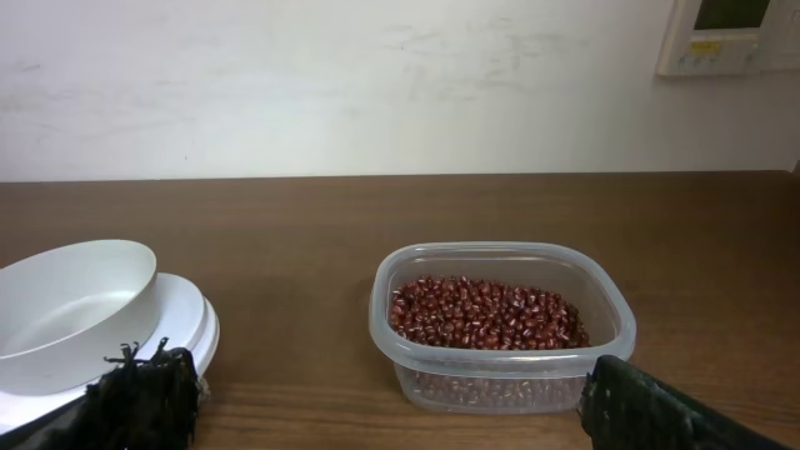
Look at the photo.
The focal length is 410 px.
Input: how far are the fingertips from the round white bowl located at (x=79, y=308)?
a) 7 in b) 3 in c) 25 in d) 13 in
Output: d
